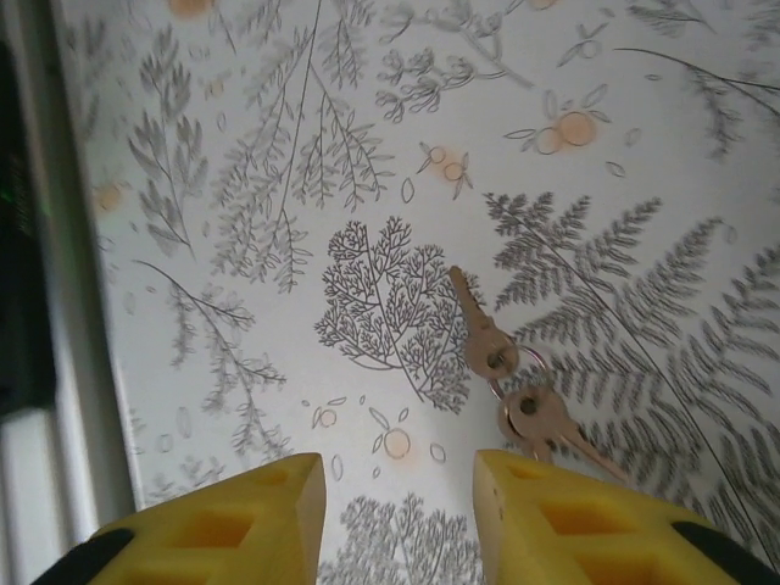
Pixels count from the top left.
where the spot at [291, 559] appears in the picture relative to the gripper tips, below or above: below
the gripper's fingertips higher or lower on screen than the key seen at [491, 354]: lower
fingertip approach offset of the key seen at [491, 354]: 6.2 cm
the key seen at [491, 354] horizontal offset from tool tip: 3.1 cm right
